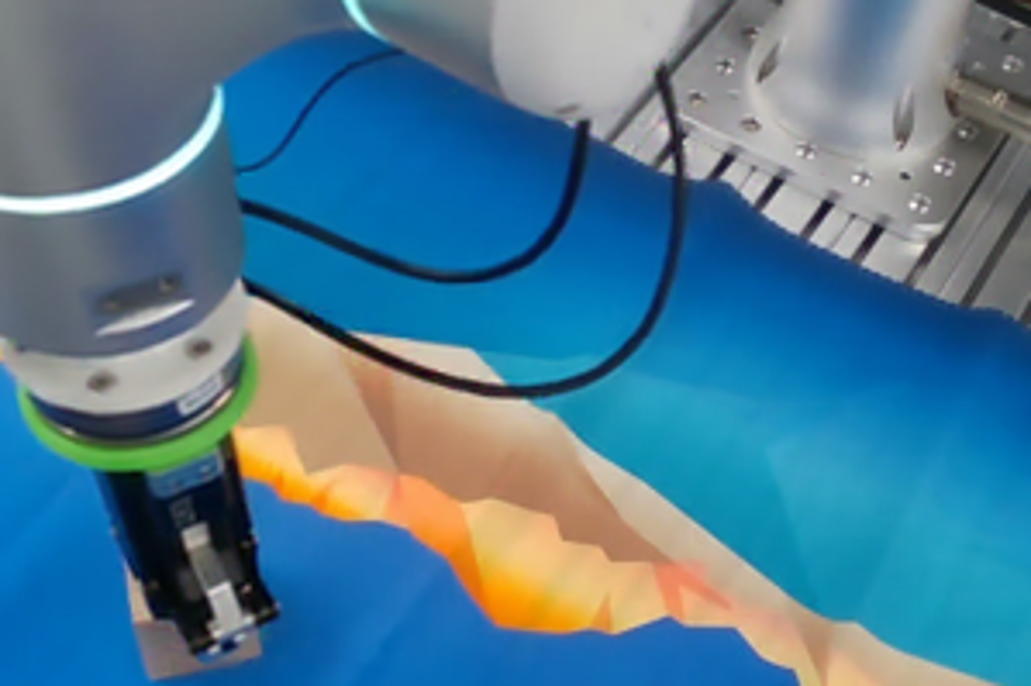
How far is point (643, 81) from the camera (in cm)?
50.3
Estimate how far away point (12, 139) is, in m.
0.46
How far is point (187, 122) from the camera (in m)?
0.49
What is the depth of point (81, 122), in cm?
46.0
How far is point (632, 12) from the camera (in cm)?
46.9
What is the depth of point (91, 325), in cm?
52.1
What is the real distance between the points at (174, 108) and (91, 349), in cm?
9.6
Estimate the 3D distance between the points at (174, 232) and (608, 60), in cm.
15.5
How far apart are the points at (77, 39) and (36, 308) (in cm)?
11.0
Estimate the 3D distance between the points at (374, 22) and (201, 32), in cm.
5.3
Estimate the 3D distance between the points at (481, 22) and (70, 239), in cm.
14.8
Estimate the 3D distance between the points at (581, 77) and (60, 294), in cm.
18.6
